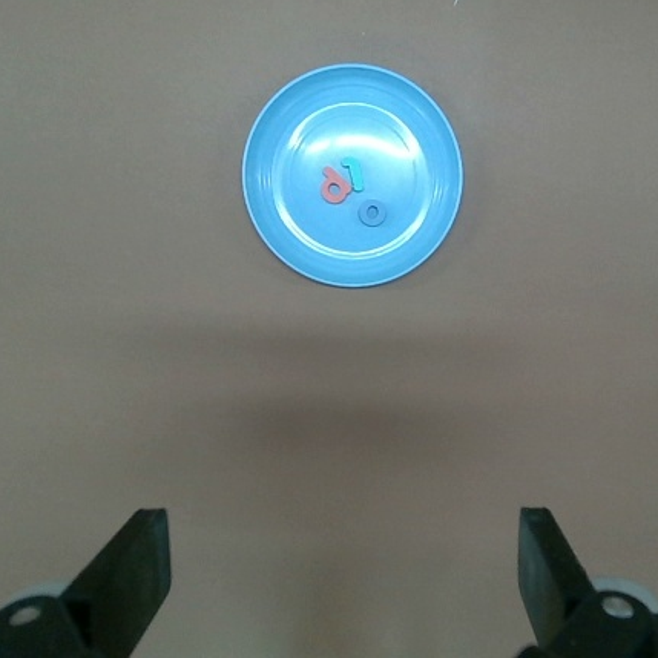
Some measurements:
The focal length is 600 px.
### How far apart are the jaw tips and the blue plate located at (353, 174), in millimeters?
approximately 426 millimetres

